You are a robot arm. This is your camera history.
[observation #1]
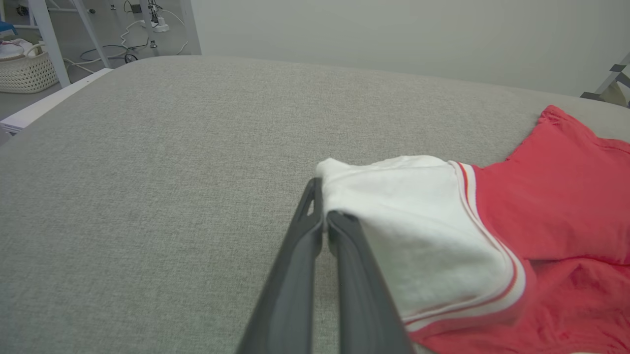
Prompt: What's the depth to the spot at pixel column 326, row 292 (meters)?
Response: 0.154

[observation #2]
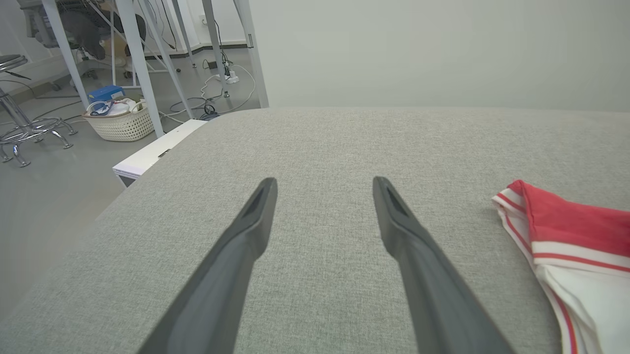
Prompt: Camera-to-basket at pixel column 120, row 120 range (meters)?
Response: 1.149

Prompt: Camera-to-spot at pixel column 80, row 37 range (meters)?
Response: 1.787

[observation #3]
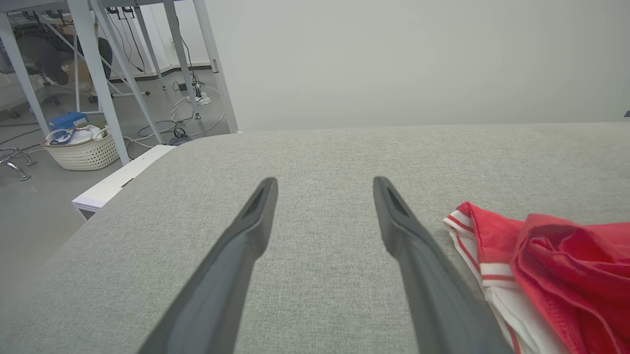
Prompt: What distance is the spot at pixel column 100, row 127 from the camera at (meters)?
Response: 1.194

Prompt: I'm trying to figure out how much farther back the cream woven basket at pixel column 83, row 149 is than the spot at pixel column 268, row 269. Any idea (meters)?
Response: 0.860

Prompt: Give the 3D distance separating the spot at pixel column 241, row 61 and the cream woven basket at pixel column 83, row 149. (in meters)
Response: 1.007

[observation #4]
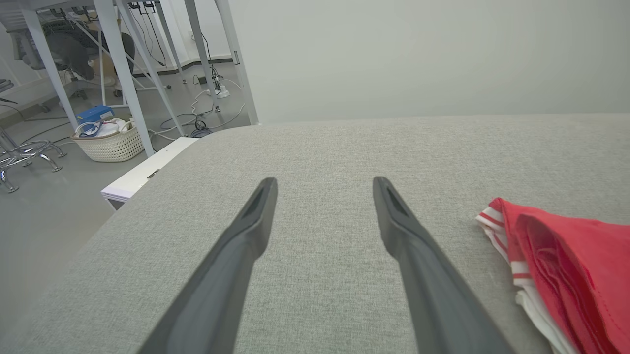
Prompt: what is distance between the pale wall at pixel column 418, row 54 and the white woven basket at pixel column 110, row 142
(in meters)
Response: 1.375

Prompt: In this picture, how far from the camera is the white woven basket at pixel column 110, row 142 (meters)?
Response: 1.135

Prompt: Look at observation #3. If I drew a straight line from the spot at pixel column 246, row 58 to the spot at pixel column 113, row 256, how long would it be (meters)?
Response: 0.551

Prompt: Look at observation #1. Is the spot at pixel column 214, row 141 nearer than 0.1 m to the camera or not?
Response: No.

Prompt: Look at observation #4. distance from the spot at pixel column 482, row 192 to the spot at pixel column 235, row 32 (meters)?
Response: 0.653

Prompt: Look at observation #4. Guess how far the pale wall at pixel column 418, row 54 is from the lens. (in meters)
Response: 0.580

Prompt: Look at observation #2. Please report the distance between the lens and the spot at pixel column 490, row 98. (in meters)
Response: 0.621

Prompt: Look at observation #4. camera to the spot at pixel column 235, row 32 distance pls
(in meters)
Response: 0.615

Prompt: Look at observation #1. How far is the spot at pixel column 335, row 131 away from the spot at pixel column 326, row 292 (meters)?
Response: 0.162

